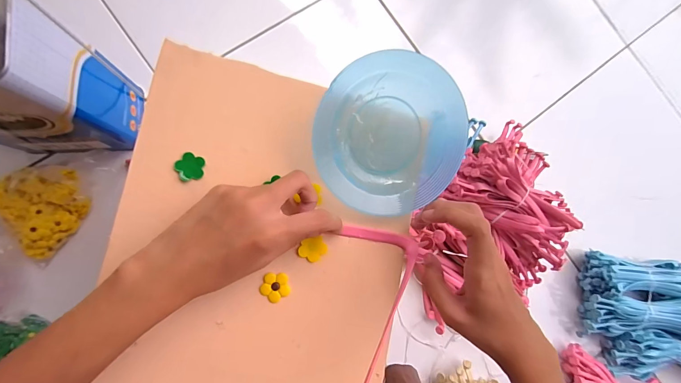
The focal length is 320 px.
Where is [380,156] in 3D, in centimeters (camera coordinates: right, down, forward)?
(3.5, -3.1, 27.9)

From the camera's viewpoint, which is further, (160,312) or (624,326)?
(624,326)

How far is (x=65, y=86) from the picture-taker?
32.5cm

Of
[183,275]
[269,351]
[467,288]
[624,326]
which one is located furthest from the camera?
[624,326]

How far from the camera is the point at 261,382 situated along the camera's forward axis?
25.3 centimetres

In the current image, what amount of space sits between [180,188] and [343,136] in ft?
0.464

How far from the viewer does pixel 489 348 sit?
0.780 feet

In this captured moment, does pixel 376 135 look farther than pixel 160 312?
Yes

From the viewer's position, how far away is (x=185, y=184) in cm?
26.4

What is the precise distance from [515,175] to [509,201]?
2.01 inches

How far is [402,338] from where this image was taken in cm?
51.0

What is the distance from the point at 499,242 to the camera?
497mm

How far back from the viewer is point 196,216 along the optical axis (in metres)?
0.228

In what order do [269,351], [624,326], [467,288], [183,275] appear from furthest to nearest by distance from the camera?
1. [624,326]
2. [269,351]
3. [467,288]
4. [183,275]

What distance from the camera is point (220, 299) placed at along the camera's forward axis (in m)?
0.261

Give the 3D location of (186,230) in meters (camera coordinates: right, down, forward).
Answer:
(-0.107, 0.027, 0.222)

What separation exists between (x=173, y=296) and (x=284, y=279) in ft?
0.279

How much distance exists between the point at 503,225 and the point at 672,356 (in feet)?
1.215

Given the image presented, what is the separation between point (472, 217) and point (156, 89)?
0.880 ft

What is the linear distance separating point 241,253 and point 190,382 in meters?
0.124

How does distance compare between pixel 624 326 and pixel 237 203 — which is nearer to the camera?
pixel 237 203

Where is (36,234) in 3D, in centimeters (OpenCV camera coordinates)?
(-39.9, 5.7, 42.0)

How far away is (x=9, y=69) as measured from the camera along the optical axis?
265mm
